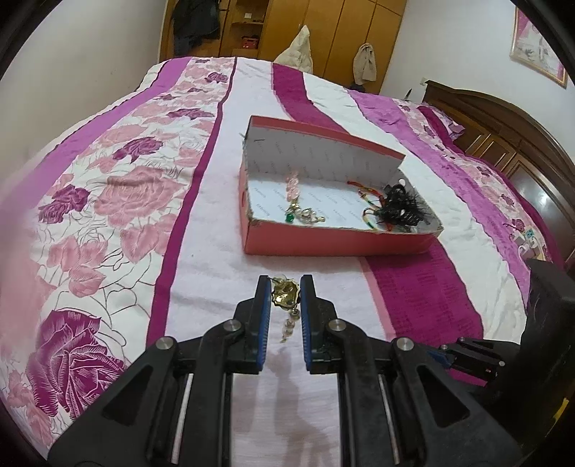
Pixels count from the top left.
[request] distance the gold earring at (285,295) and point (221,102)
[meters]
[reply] ~0.670 m
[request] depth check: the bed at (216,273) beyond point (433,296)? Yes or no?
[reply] No
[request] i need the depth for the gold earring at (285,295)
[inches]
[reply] Close to 4.6 in.
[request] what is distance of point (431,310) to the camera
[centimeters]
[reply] I'd say 20.5 cm.
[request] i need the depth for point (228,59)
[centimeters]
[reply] It's about 90.9 cm away.
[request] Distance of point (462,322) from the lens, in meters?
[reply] 0.197 m or so.
